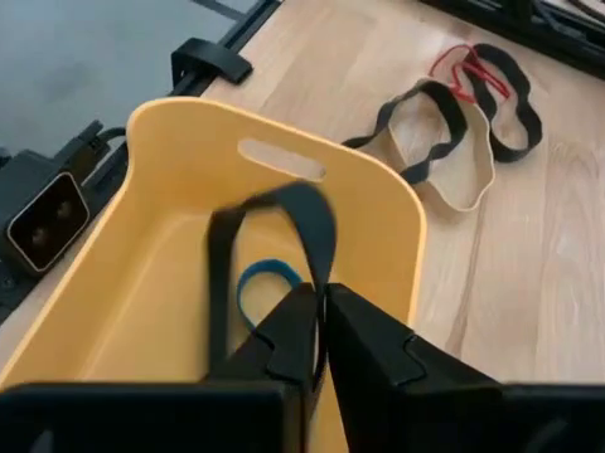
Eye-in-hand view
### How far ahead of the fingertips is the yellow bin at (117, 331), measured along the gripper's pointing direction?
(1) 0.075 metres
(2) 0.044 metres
1

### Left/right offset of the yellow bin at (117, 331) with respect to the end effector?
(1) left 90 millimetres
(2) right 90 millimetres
1

